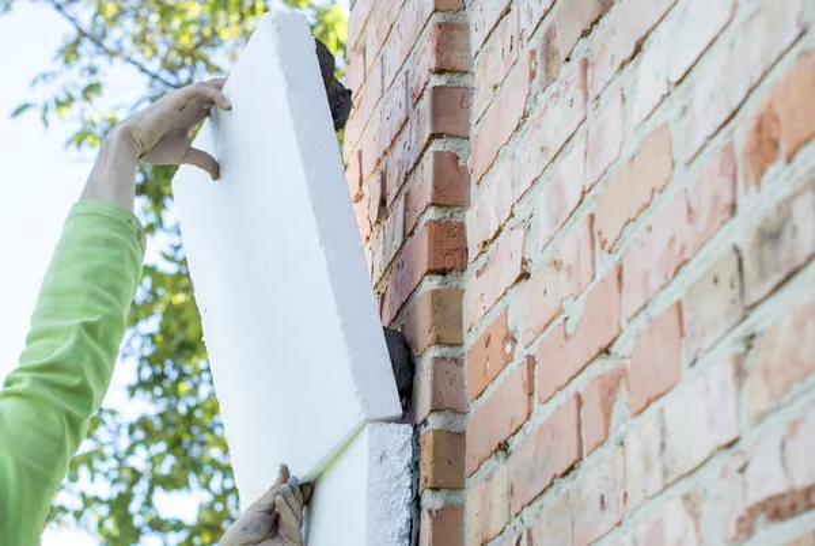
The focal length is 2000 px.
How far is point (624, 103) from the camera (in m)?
2.288
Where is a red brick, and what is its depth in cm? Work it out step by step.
Pixel: (679, 231)
Edge pixels: (624, 310), (734, 158)
Apparent size = √((734 - 624)² + (310 - 158)²) = 188 px
Real size ≈ 20.0 cm
Distance from the camera = focal length × real size / apparent size = 2000 × 20.0 / 188 = 212.8 cm
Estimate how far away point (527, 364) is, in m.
2.470
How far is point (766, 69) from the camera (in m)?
2.004
